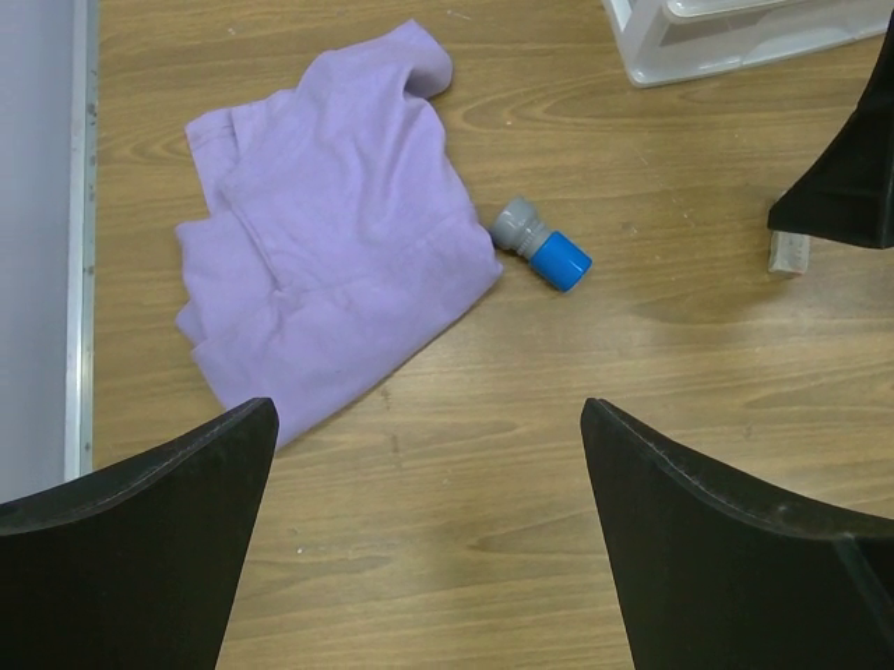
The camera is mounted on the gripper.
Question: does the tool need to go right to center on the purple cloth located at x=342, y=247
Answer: no

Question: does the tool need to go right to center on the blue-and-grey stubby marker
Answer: yes

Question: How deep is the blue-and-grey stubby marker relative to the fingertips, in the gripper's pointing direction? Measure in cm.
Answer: 18.7

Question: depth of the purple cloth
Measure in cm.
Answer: 33.3

